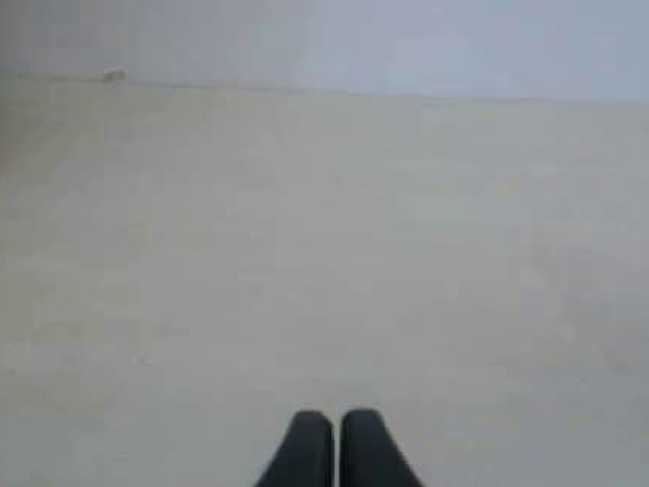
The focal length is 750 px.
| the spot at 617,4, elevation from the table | 8.8 cm |
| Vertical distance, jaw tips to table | 17.5 cm |
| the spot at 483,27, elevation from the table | 6.4 cm |
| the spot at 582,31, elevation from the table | 6.4 cm |
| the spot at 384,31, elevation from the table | 5.7 cm |
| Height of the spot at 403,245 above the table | 0.0 cm |
